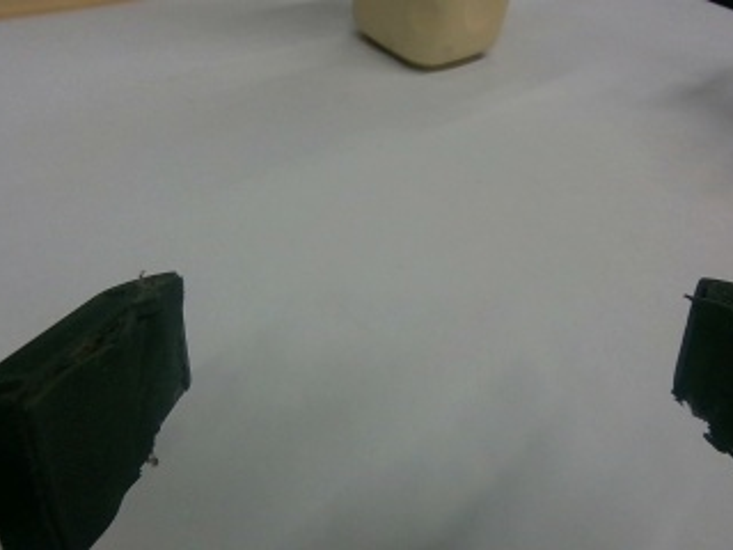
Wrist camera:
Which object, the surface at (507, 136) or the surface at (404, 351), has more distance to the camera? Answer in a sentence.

Ranking the surface at (507, 136) and the surface at (404, 351) by depth, the farther comes out as the surface at (507, 136).

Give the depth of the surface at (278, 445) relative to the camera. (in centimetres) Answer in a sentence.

From the viewpoint of this photo, the surface at (278, 445) is 14.5 cm away.

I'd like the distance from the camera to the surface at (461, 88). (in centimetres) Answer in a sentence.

Looking through the camera, the surface at (461, 88) is about 30.6 cm away.

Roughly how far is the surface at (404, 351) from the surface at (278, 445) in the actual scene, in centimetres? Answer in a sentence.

distance from the surface at (404, 351) to the surface at (278, 445) is roughly 5.2 cm

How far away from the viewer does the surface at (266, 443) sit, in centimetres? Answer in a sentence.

Relative to the camera, the surface at (266, 443) sits at a depth of 14.5 cm.

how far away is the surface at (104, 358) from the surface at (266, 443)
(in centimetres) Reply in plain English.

Straight-line distance, the surface at (266, 443) to the surface at (104, 358): 8.7 cm.

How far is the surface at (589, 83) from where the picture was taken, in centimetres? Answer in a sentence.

From where the picture was taken, the surface at (589, 83) is about 33.2 cm away.

